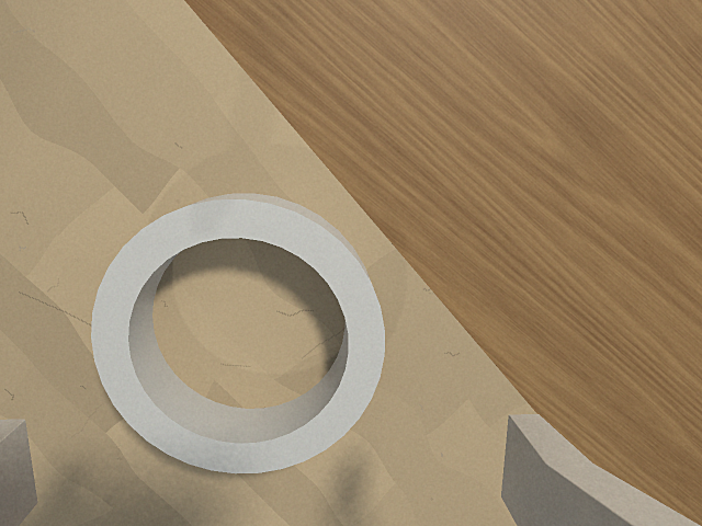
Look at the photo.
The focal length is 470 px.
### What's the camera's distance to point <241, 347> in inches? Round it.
7 in

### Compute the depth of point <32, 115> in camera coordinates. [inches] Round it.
6 in

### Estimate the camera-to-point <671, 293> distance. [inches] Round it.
8 in

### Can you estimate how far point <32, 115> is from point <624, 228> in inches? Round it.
9 in

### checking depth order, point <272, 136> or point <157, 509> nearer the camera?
point <272, 136>

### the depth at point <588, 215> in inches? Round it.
7 in

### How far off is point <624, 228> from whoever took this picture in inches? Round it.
7 in

